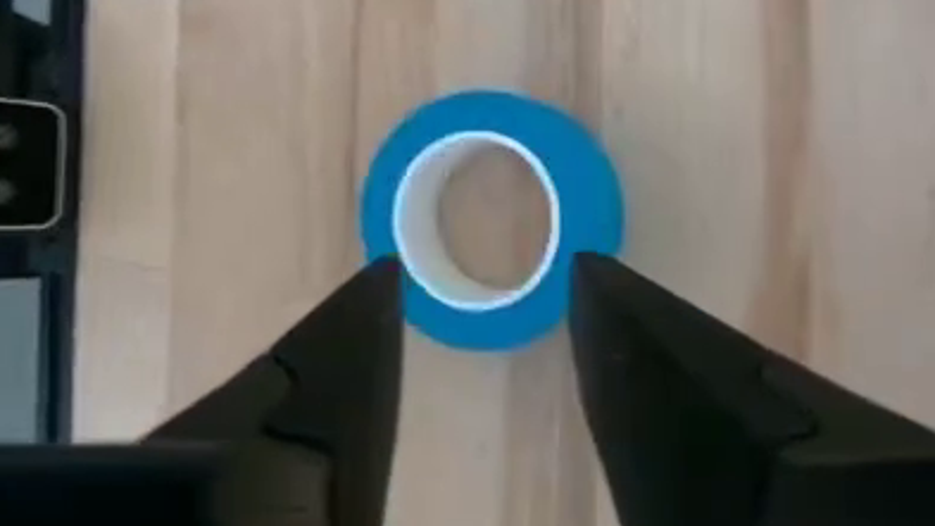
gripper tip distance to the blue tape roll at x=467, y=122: 8 cm.
